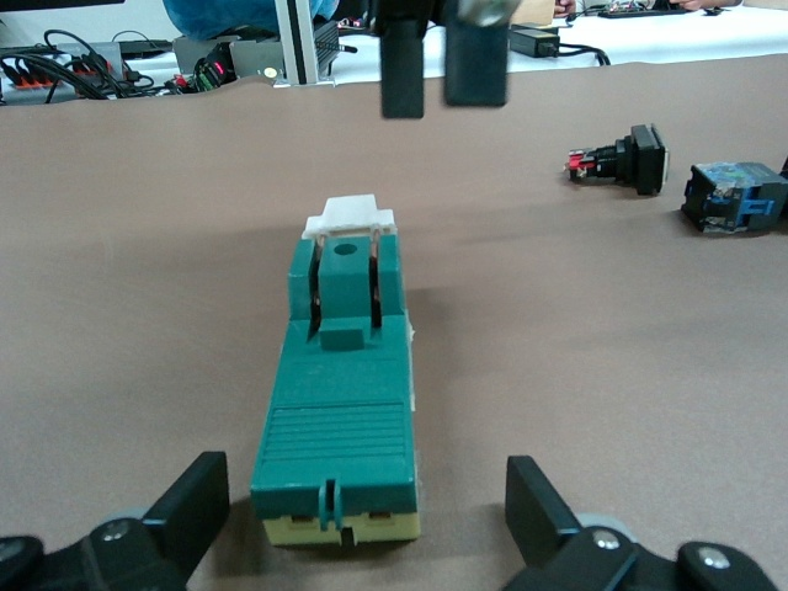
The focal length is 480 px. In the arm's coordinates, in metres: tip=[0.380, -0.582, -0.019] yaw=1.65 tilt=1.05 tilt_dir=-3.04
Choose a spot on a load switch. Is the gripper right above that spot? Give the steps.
Load switch: at (346, 394)
Going straight down, the gripper lands at: (367, 481)
Offset right in the image: about -0.004 m
Offset up in the image: about 0.002 m
Image right, in the arm's axes = (cos(yaw), sin(yaw)) = (cos(1.65), sin(1.65)) = (-0.079, 0.997)
Image up, in the arm's axes = (-sin(yaw), cos(yaw)) = (-0.997, -0.079)
Move = offset right * image right + offset up * image up = -0.004 * (-0.079, 0.997) + 0.002 * (-0.997, -0.079) = (-0.002, -0.004) m
Goal = tip + move = (0.380, -0.582) + (-0.002, -0.004) = (0.378, -0.586) m
Distance to move = sqrt((-0.002)^2 + (-0.004)^2) = 0.004 m
Lined up (within 0.02 m)? 0.004 < 0.02, so yes
